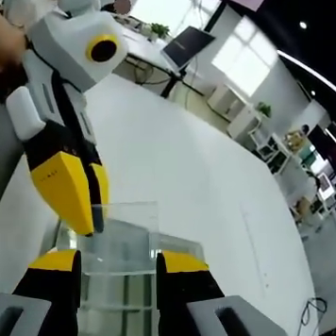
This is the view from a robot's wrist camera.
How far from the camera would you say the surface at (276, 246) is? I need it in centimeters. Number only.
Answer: 58.9
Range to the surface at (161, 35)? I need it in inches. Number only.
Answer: 107.1
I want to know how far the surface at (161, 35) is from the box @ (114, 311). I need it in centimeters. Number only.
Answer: 341.5
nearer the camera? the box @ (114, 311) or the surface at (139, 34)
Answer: box @ (114, 311)
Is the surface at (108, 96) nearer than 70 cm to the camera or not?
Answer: Yes
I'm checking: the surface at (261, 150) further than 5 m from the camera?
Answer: No
